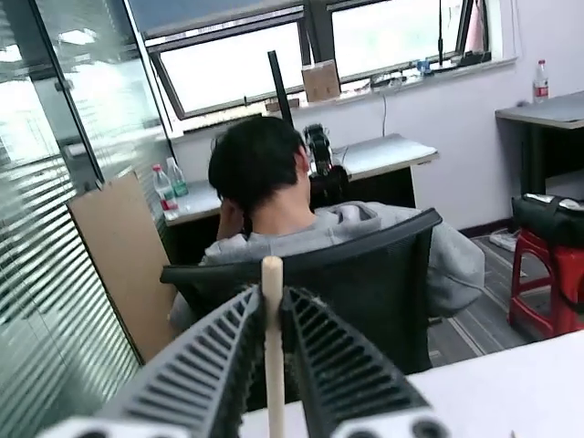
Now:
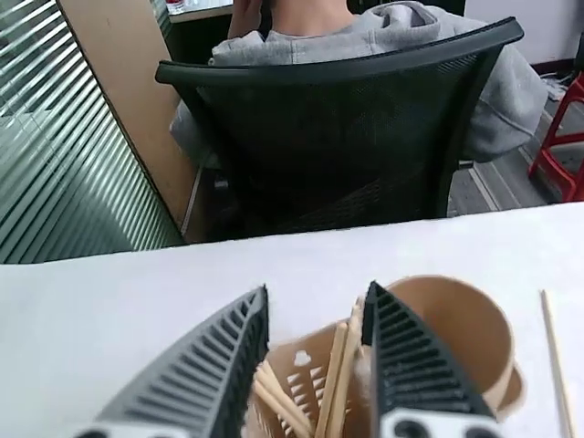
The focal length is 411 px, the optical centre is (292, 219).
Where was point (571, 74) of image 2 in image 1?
[521, 227]
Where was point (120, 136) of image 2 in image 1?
[119, 328]
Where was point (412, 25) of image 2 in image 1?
[361, 219]
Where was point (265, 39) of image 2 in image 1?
[247, 239]
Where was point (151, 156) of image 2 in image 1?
[147, 344]
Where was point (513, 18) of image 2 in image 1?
[433, 209]
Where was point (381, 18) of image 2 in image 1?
[337, 216]
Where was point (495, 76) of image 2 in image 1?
[435, 248]
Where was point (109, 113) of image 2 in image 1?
[110, 308]
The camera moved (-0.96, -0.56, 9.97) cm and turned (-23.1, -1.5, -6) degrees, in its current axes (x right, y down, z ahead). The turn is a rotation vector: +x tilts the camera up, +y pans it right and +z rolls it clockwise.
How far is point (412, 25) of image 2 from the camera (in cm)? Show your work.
Match in image 1: (361, 219)
Lens distortion: small
With the camera's turn undone = (361, 219) rotated by (23.1, 1.5, 6) degrees = (387, 52)
Disparity in y = 52 - 25 = 27 px
Pixels from centre = 52 - 219 = -167 px
Depth = (focal length * move down - pixels from centre * move ahead) / disparity = (411 * (-0.56) - (-167) * 9.97) / 27 = (-230.16 - (-1664.99)) / 27 = 1434.83 / 27 = 53.1 cm
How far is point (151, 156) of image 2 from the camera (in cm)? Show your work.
Match in image 1: (147, 344)
Lens distortion: small
With the camera's turn undone = (147, 344) rotated by (23.1, 1.5, 6) degrees = (160, 160)
Disparity in x = 160 - 151 = 9 px, too small to triangulate
Estimated depth: about 103.5 cm
